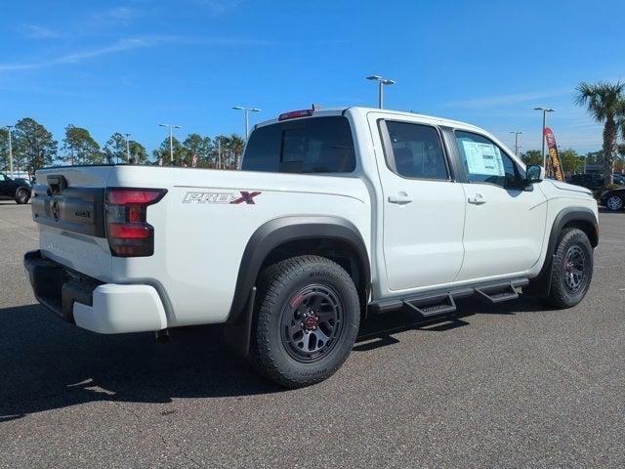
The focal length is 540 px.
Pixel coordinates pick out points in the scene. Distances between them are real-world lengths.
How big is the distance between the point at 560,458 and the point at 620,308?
3.83m

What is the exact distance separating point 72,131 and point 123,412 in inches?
2527

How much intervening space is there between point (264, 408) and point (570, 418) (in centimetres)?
185

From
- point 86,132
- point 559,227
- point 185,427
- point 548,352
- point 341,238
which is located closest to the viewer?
point 185,427

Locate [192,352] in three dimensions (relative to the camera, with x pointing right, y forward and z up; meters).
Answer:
(-0.99, 4.47, -0.97)

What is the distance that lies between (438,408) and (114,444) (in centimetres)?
191

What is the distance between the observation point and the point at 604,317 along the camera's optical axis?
5582mm

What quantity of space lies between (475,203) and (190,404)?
2.86 m

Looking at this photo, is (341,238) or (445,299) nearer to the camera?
(341,238)

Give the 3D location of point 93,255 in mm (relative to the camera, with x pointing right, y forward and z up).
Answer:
(-1310, 3225, -125)

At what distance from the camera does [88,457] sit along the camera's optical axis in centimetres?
276

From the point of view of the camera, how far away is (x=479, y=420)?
10.5ft

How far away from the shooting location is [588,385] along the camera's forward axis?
374 cm

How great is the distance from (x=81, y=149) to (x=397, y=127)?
64.5m

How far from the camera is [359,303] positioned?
4.03m

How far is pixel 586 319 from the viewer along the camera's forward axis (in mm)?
5484

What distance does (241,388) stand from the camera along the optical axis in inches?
145

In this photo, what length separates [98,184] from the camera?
3096mm

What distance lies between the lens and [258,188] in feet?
11.0

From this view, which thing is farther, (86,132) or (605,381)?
(86,132)

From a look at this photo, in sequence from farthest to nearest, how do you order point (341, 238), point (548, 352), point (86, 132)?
point (86, 132) → point (548, 352) → point (341, 238)

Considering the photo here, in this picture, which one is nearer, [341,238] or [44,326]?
[341,238]

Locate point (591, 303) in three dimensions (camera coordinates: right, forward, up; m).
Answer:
(3.21, 6.21, -0.79)
